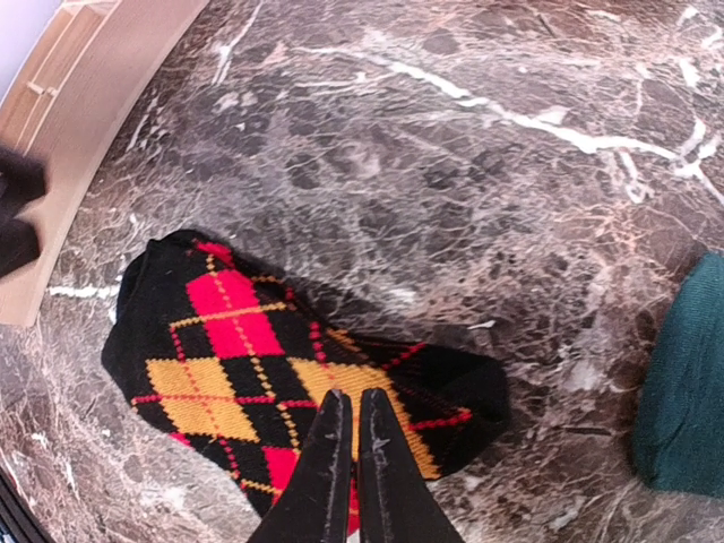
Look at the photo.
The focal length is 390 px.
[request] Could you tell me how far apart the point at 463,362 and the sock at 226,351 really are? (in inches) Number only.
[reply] 3.4
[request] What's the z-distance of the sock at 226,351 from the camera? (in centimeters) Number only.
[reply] 14.0
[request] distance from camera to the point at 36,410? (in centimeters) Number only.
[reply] 20.9
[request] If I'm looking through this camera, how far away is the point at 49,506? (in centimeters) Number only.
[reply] 19.4
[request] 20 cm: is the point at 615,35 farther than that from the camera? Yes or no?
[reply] No
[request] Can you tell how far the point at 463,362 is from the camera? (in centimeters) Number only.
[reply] 11.8
